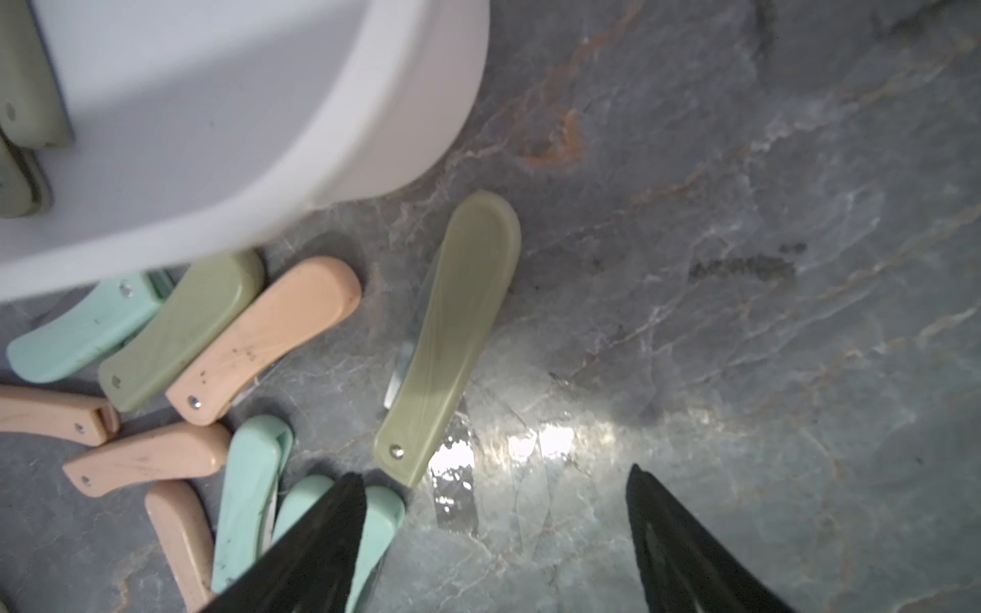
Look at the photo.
What's the end-to-end length of the lone olive knife? Give it in centimeters. A rough figure will do. Answer in a sentence.
It's 10 cm long.
Is the lone olive knife's width bigger than 1 cm? True or false?
true
